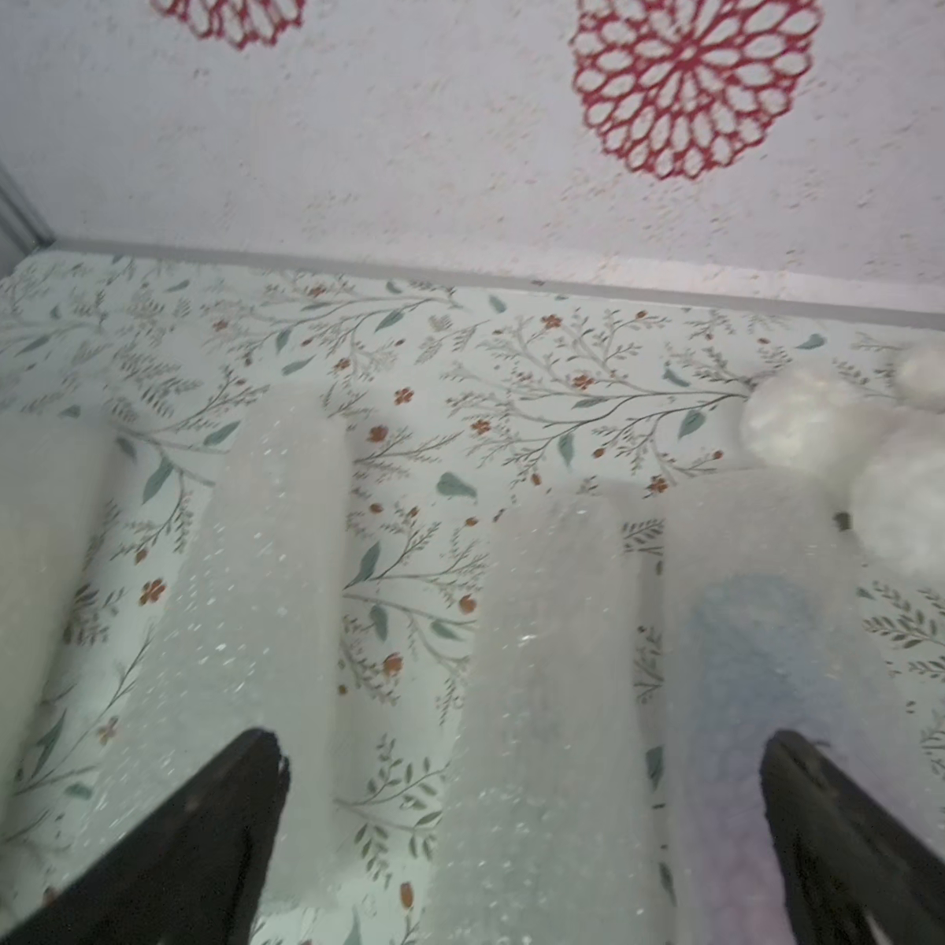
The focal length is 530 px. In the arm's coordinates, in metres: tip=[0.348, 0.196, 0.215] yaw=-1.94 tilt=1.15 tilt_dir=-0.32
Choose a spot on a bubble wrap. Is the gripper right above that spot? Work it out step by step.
Bubble wrap: pixel (546, 874)
Going straight down, the gripper lands at: (558, 845)
Offset right in the image ≈ -0.006 m
Offset up in the image ≈ -0.008 m
Image right, in the arm's axes = (cos(yaw), sin(yaw)) = (cos(-1.94), sin(-1.94)) = (-0.361, -0.933)
Image up, in the arm's axes = (-sin(yaw), cos(yaw)) = (0.933, -0.361)
Move = offset right × image right + offset up × image up = -0.006 × (-0.361, -0.933) + (-0.008) × (0.933, -0.361) = (-0.005, 0.008) m
New position = tip + move = (0.348, 0.196) + (-0.005, 0.008) = (0.343, 0.204) m
Length of the move = √((-0.005)² + 0.008²) = 0.009 m
Lined up (within 0.02 m)? 0.009 < 0.02, so yes
